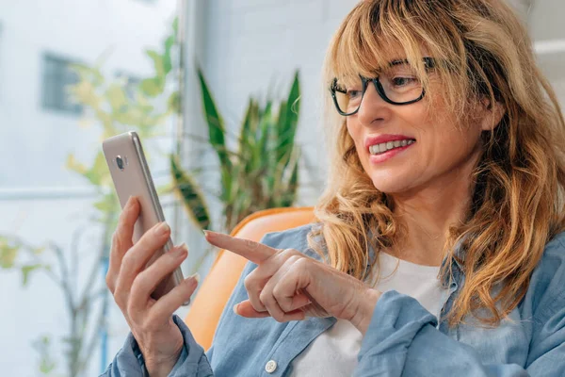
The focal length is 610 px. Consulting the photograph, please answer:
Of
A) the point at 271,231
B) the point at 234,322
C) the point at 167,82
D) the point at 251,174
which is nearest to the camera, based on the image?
the point at 234,322

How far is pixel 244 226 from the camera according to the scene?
1.52m

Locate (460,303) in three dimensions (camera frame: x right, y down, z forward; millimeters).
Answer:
(328, 210, 1123)

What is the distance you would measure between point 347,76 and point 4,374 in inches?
73.8

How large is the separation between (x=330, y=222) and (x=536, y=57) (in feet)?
1.96

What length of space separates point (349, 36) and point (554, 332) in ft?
2.23

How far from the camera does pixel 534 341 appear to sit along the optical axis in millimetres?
1077

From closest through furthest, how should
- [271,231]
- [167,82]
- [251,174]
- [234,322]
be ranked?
[234,322], [271,231], [251,174], [167,82]

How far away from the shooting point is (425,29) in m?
1.20

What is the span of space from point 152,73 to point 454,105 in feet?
6.59

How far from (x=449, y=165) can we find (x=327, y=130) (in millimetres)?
388

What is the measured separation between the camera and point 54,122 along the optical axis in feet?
8.00

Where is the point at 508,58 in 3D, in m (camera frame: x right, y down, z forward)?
(0.46, -0.27, 1.25)

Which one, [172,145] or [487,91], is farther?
[172,145]

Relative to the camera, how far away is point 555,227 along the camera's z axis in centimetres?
124

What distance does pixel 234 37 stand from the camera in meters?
2.98

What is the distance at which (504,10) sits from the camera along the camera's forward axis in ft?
4.29

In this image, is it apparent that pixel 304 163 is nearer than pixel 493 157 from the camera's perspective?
No

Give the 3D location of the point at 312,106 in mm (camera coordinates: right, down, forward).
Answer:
(130, -360, 2674)

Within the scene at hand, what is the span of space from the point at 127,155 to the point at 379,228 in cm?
62

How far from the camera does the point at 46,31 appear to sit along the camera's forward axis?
2.34 metres

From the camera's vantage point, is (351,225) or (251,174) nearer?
(351,225)

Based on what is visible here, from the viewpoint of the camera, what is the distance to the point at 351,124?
1272 millimetres
